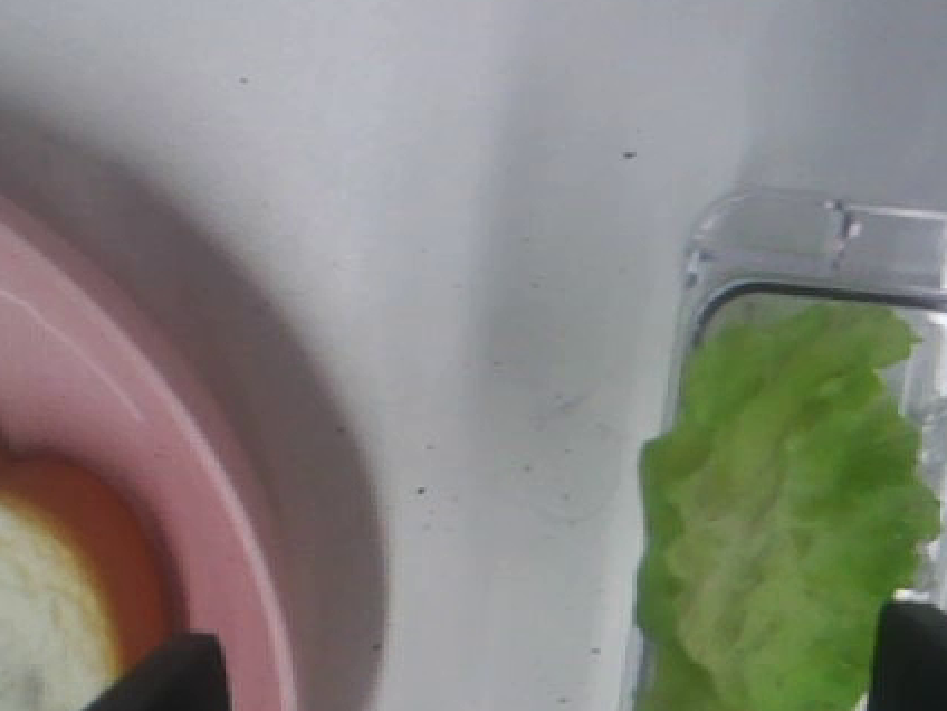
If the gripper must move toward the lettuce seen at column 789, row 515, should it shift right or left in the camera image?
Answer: right
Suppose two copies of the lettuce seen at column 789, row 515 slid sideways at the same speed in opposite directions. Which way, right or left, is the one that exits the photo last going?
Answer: left
